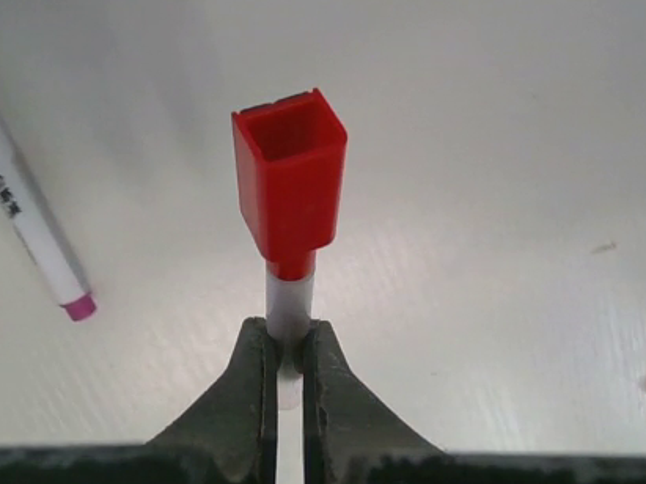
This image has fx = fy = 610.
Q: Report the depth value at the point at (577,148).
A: 21.6 centimetres
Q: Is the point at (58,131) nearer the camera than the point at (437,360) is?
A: yep
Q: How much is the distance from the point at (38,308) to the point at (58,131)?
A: 5.8 centimetres
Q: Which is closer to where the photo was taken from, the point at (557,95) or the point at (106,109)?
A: the point at (106,109)
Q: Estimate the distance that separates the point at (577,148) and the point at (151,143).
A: 14.4 centimetres
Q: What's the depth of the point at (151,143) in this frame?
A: 18.2 centimetres
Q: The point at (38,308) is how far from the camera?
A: 19.2 centimetres
